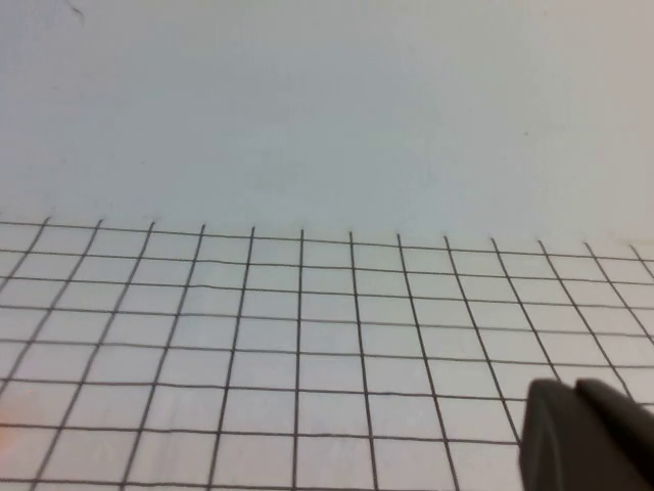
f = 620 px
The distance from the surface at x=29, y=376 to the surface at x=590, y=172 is 50.3 centimeters.
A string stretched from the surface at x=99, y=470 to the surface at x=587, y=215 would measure 49.1 centimeters.
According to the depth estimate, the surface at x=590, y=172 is 58.3 centimeters from the camera.
